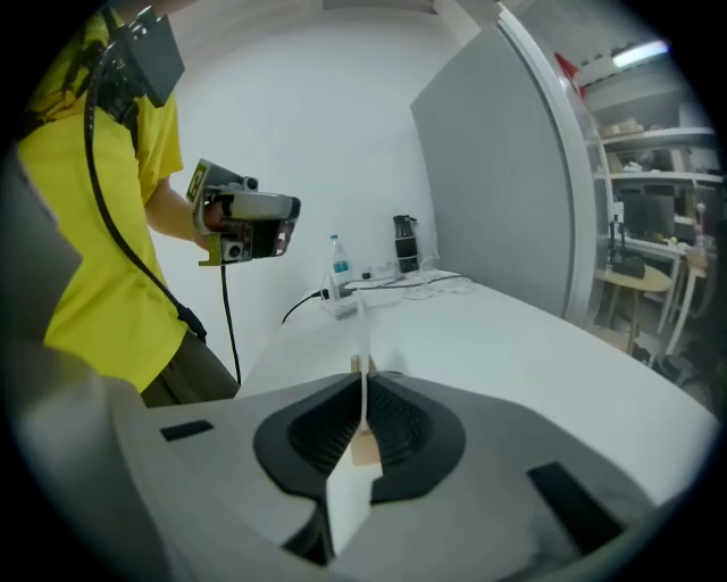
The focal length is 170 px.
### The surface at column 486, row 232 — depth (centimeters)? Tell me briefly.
The estimated depth of the surface at column 486, row 232 from the camera is 44.0 centimeters.

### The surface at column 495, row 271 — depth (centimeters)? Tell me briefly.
The estimated depth of the surface at column 495, row 271 from the camera is 44.7 centimeters.

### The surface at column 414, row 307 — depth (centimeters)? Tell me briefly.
The estimated depth of the surface at column 414, row 307 from the camera is 42.6 centimeters.

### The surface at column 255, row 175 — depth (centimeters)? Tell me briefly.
The estimated depth of the surface at column 255, row 175 from the camera is 60.7 centimeters.

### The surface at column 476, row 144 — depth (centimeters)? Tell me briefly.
The estimated depth of the surface at column 476, row 144 from the camera is 35.3 centimeters.

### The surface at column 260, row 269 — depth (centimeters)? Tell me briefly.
The estimated depth of the surface at column 260, row 269 from the camera is 72.5 centimeters.

